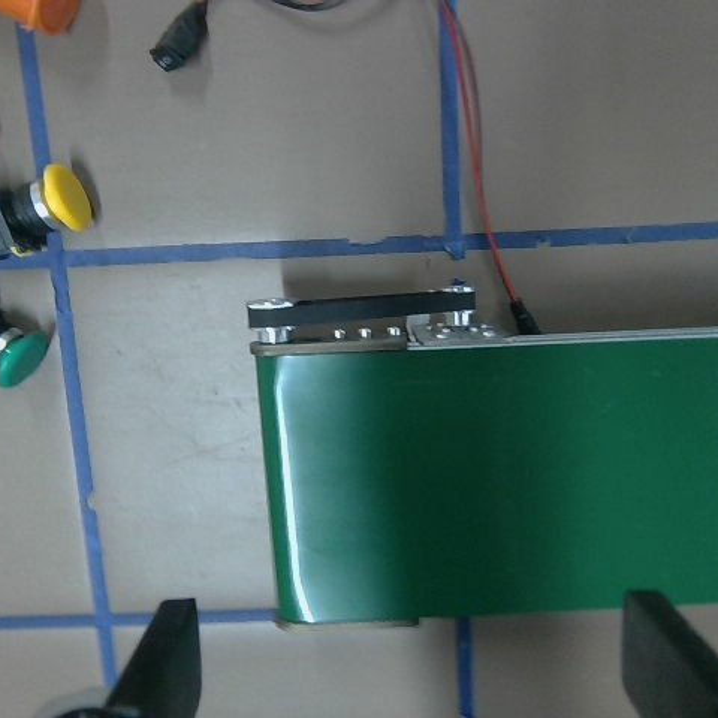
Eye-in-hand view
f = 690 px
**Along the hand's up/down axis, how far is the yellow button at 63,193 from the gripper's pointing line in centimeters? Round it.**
up 12 cm

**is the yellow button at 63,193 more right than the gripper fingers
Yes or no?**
no

